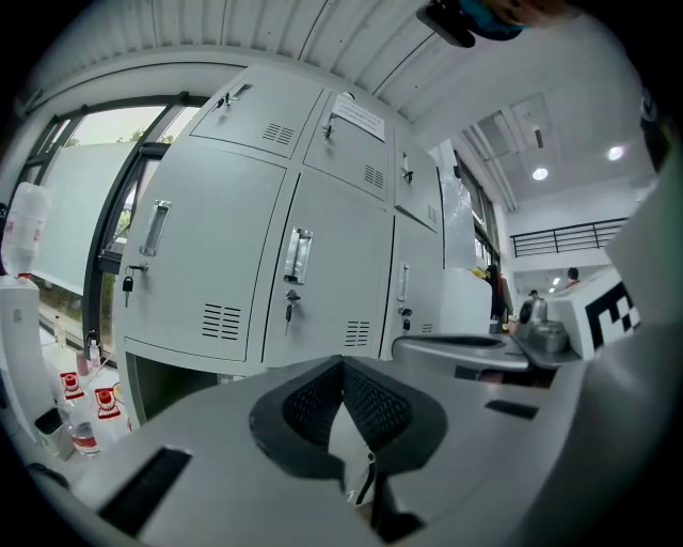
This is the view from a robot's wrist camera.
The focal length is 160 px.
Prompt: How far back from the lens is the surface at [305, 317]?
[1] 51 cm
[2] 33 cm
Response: 2

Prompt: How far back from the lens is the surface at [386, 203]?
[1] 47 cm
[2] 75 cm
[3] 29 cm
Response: 1

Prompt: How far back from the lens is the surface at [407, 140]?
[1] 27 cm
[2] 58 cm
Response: 2

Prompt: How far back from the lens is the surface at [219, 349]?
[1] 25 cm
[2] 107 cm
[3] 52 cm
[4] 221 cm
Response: 1

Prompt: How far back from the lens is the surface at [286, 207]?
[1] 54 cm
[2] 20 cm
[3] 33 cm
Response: 3

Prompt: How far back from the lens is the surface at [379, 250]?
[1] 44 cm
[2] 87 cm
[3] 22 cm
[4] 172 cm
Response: 1

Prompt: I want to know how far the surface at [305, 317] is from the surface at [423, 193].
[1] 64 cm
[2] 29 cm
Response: 1

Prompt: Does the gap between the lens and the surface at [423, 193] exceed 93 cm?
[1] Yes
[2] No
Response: 2

